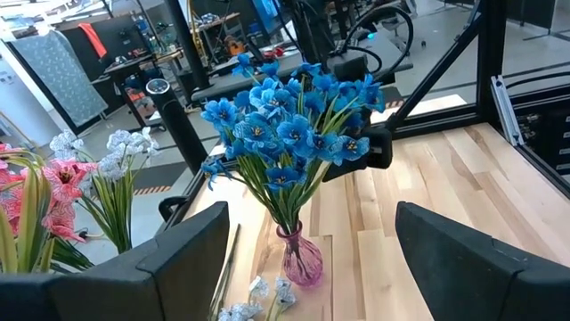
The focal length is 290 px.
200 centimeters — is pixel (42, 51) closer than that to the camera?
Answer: no
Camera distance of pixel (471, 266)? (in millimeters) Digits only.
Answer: 69
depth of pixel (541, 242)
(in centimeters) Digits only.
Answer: 39.1
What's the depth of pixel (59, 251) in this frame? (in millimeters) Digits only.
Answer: 350
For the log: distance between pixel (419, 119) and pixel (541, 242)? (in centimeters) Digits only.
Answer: 39.5
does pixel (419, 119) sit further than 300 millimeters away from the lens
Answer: yes
